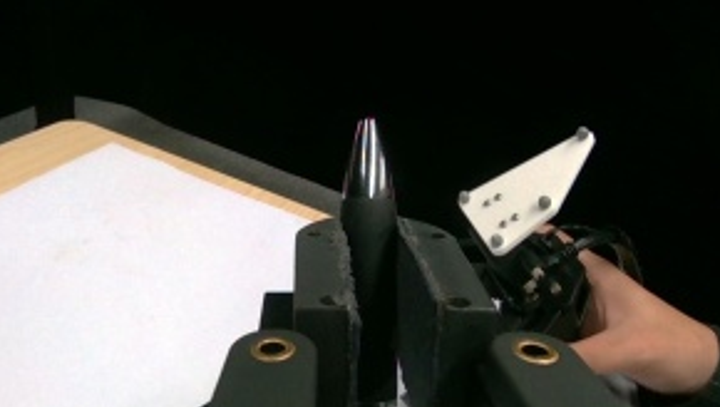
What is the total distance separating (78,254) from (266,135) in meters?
1.152

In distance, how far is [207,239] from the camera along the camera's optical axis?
427 millimetres

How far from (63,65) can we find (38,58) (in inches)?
2.62

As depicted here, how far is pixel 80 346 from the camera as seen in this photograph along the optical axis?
310 mm

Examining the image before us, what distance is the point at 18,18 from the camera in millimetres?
1444

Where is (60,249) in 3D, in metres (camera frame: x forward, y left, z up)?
(0.376, 0.218, -0.033)

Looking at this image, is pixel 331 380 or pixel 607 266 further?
pixel 607 266

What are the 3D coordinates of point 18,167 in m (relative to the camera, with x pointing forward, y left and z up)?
(0.483, 0.319, 0.034)

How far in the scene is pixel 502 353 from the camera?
0.072 m

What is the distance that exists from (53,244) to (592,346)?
0.365 meters

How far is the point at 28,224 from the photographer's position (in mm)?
390

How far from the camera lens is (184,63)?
151.4 cm

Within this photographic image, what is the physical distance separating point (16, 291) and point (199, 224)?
0.147m

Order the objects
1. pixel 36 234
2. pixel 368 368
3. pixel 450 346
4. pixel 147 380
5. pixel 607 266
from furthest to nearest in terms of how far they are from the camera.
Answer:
pixel 36 234, pixel 607 266, pixel 147 380, pixel 368 368, pixel 450 346

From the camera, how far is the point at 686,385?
1.076 ft

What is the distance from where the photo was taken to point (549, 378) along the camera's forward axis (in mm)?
67

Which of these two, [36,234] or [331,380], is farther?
[36,234]

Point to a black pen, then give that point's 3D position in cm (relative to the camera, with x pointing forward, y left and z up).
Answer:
[368,266], at (10.3, -0.1, -1.2)
